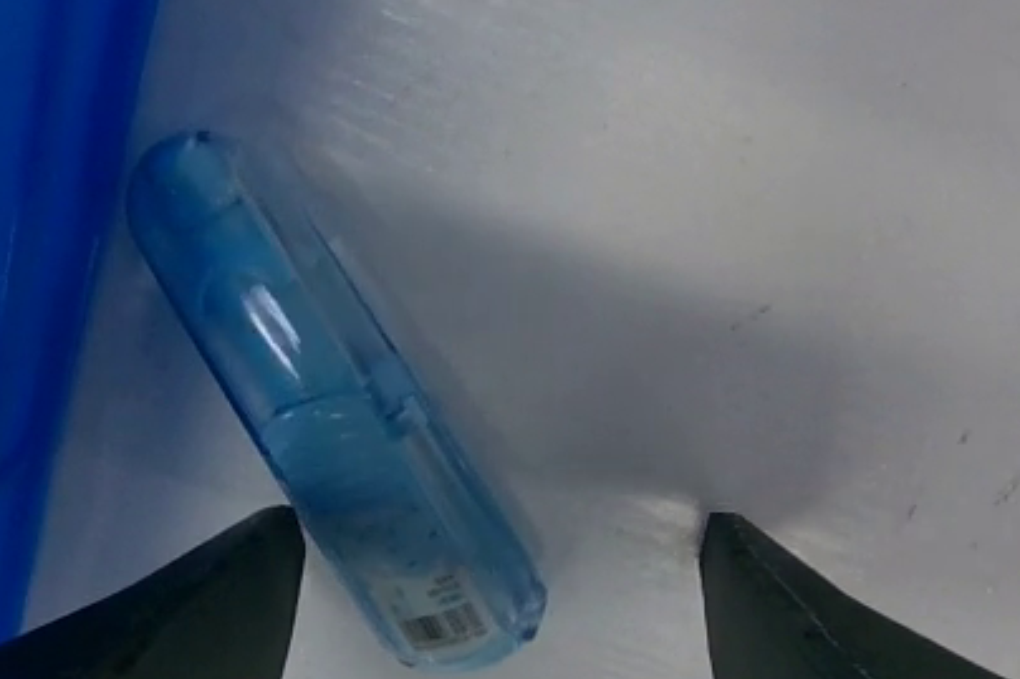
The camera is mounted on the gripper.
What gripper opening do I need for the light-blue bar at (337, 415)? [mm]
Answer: ~23 millimeters
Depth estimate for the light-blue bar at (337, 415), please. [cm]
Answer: ~13.1 centimeters
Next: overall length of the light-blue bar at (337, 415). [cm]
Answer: ~8.7 centimeters
